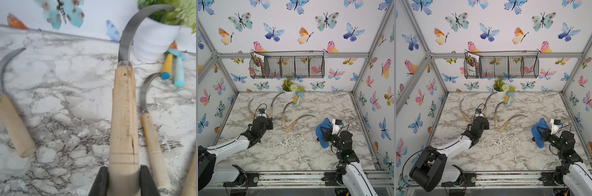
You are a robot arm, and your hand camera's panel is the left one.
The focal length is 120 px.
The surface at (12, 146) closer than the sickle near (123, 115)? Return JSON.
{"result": false}
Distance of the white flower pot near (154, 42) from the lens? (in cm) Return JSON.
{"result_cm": 29}
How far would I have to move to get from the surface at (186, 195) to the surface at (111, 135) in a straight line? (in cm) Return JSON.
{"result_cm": 19}
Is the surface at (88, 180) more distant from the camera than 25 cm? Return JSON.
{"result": false}
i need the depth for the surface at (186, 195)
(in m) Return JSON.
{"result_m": 0.16}
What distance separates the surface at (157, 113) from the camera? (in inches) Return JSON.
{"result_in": 10}
